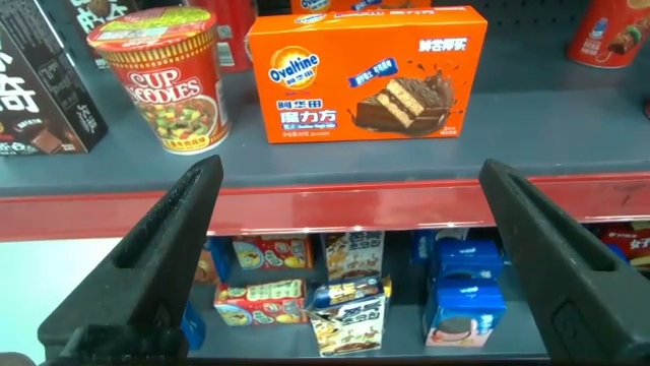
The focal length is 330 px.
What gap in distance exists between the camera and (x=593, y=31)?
0.37 m

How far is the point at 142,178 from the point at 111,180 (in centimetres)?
2.9

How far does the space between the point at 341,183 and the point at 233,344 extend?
0.44 m

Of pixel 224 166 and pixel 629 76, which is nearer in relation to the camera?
pixel 224 166

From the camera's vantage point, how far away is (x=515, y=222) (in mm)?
101

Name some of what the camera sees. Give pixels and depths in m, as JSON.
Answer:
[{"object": "orange box", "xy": [366, 75], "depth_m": 0.260}, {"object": "cup noodle", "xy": [161, 75], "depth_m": 0.245}]

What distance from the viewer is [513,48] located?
17.16 inches

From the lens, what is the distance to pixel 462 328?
51.4 cm

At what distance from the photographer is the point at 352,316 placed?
482mm

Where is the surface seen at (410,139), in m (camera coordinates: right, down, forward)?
(0.079, -0.043, 0.302)

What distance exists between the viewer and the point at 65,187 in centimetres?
29.1

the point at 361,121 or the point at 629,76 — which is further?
the point at 629,76

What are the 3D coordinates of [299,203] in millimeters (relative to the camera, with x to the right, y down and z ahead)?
(-20, 14, 272)

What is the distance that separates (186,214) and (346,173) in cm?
18.9

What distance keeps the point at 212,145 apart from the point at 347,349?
16.03 inches

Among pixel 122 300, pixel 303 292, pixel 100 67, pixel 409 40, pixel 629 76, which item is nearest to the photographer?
pixel 122 300

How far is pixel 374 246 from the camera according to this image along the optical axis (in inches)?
23.22

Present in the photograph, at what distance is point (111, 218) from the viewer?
293 mm
